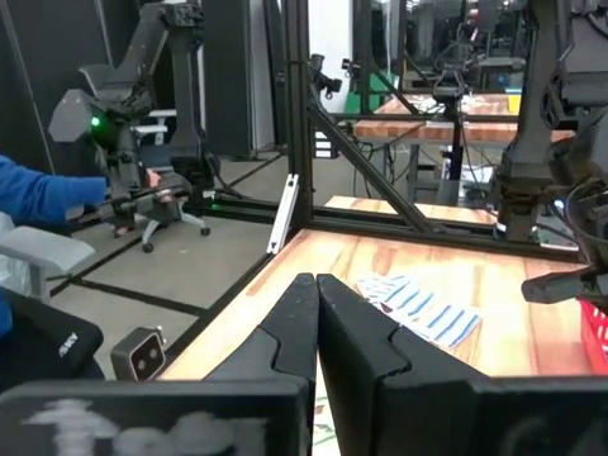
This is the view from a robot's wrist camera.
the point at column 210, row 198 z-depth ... 34.3 inches
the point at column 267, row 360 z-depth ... 2.5 inches
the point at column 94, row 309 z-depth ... 80.6 inches
